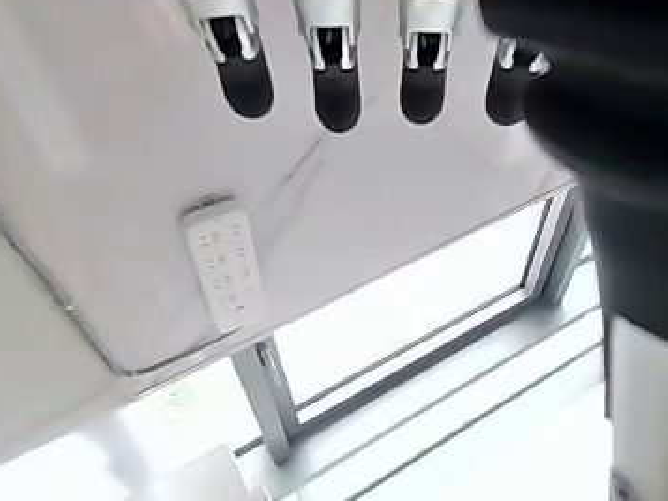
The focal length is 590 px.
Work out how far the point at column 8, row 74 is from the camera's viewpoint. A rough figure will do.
51 cm, roughly.
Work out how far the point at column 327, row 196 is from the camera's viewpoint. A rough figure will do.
78 cm, roughly.
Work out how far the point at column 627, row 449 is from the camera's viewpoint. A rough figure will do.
7 cm, roughly.
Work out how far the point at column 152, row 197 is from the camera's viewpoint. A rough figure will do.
65 cm, roughly.
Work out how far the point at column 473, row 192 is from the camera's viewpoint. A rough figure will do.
94 cm, roughly.
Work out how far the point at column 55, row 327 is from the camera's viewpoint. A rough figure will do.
70 cm, roughly.
